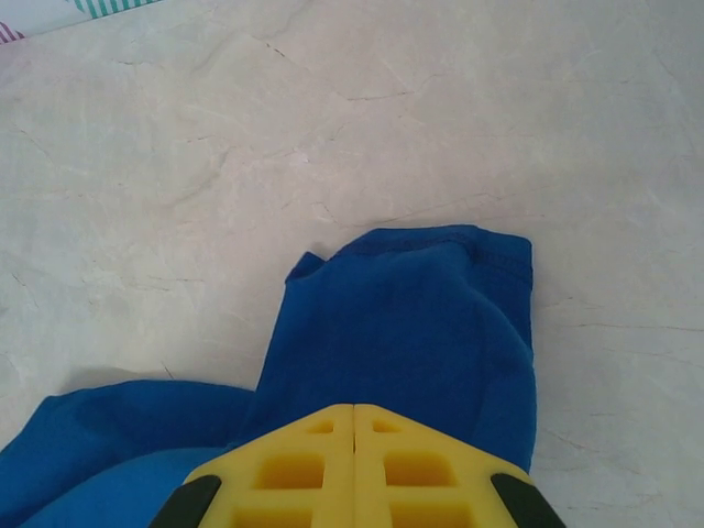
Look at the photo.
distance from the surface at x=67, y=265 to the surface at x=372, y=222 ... 24 cm.
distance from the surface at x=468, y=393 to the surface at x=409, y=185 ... 10 cm.
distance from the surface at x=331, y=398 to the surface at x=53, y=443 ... 19 cm.
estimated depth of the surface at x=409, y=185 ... 21 cm.
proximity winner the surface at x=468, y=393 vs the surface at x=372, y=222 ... The surface at x=468, y=393.
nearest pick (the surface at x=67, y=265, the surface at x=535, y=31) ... The surface at x=535, y=31.
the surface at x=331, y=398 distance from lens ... 21 cm.
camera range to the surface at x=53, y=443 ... 27 cm.
